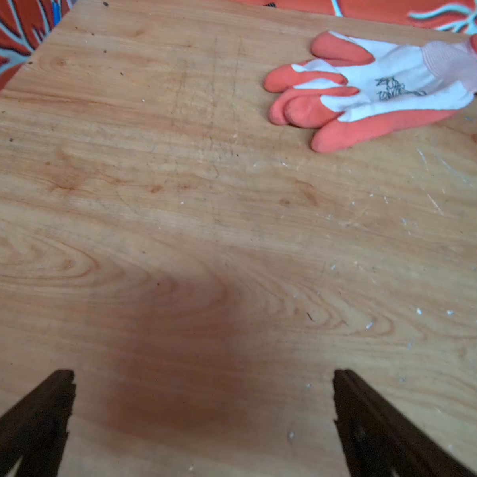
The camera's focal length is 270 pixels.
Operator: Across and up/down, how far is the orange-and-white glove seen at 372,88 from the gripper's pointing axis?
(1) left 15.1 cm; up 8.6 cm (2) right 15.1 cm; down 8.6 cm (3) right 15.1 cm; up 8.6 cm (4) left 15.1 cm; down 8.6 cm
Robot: 3
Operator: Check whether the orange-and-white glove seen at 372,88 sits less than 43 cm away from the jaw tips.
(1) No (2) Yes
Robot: 2
